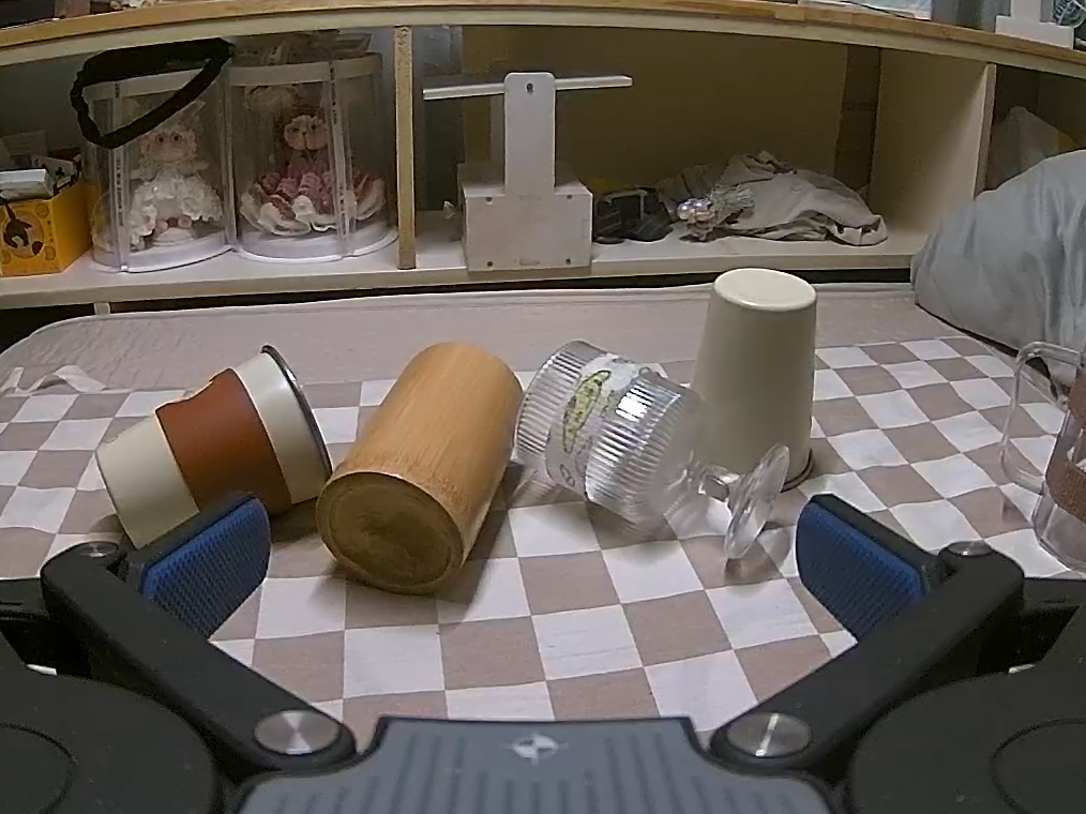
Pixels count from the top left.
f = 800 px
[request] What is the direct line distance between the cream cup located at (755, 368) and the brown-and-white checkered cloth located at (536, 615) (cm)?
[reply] 16.2 centimetres or so.
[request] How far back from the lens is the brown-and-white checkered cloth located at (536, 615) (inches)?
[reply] 12.9 inches, roughly.
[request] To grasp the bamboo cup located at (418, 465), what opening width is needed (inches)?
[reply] 2.6 inches
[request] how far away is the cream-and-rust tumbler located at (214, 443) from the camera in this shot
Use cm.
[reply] 34.1 centimetres from the camera.
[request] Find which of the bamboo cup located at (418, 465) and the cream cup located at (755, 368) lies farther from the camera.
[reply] The cream cup is deeper.
